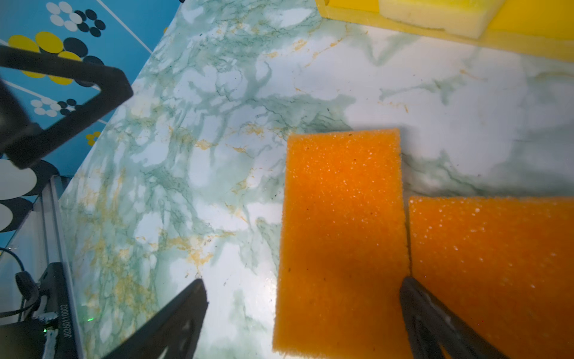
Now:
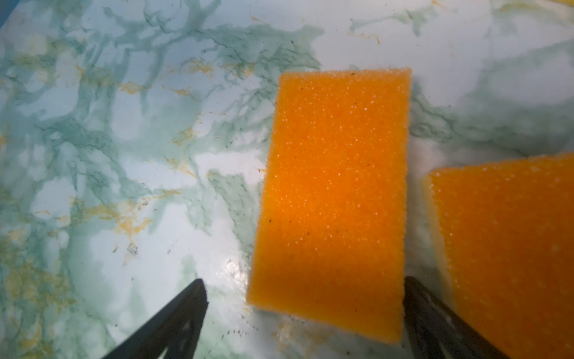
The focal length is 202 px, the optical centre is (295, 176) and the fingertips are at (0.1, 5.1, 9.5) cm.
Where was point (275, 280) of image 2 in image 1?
[298, 326]
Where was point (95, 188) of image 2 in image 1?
[175, 223]
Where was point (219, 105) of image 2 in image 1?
[267, 162]
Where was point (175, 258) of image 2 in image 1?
[228, 290]
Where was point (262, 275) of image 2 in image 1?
[286, 322]
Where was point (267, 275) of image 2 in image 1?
[291, 322]
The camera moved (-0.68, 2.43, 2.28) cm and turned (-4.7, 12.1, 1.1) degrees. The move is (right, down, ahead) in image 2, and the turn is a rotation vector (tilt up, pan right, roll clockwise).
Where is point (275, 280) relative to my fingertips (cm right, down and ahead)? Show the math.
Same point in image 1: (298, 326)
Lens distortion: small, but non-square pixels can throw off triangulation
Depth ≈ 9.7 cm
Right of the camera ≈ -1.0 cm
Down from the camera ≈ 4.7 cm
Offset = (right, down, depth) − fingertips = (-1.0, 4.7, 9.7) − (0.1, 5.1, 9.5) = (-1.1, -0.4, 0.2) cm
Between the fingers? yes
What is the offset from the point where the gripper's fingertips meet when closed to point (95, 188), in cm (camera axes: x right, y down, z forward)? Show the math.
Same point in image 1: (175, 223)
Lens distortion: small, but non-square pixels can throw off triangulation
Depth ≈ 16.4 cm
Right of the camera ≈ -16.4 cm
Down from the camera ≈ 1.0 cm
Offset = (right, down, depth) − fingertips = (-16.4, 1.0, 16.4) − (0.1, 5.1, 9.5) = (-16.5, -4.1, 6.9) cm
Between the fingers? no
